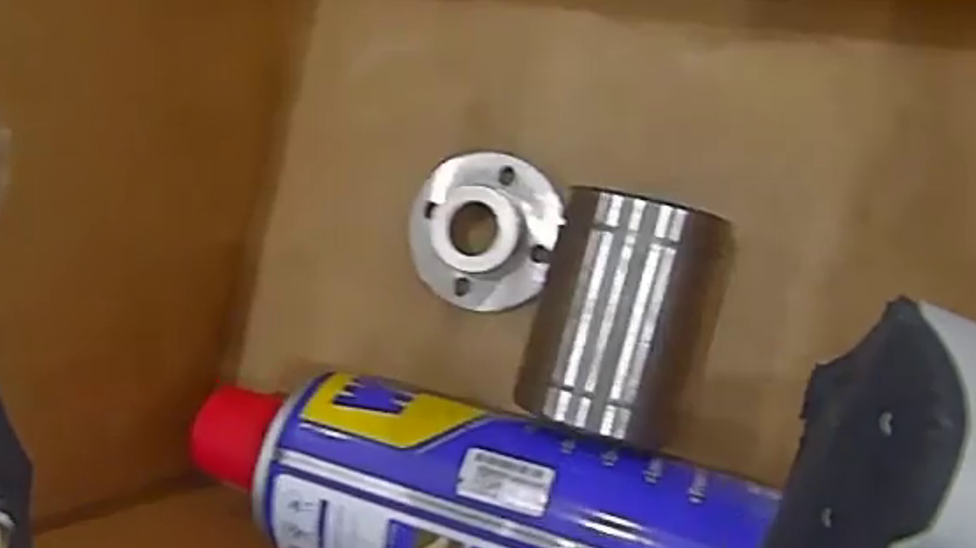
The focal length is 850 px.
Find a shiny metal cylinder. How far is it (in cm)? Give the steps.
Pixel: (612, 343)
Edge pixels: (588, 435), (653, 198)
Span in the image = sqrt((653 - 588)**2 + (435 - 198)**2) = 246 px
Physical span ~ 7.0 cm
Depth = focal length * physical span / span in the image = 850 * 7.0 / 246 = 24.2 cm
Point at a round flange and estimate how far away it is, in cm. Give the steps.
Pixel: (488, 213)
Edge pixels: (458, 306), (505, 154)
Span in the image = sqrt((505 - 458)**2 + (306 - 154)**2) = 159 px
Physical span ~ 5.6 cm
Depth = focal length * physical span / span in the image = 850 * 5.6 / 159 = 29.9 cm
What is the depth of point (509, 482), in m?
0.240
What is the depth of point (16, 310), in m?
0.239
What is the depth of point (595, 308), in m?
0.244
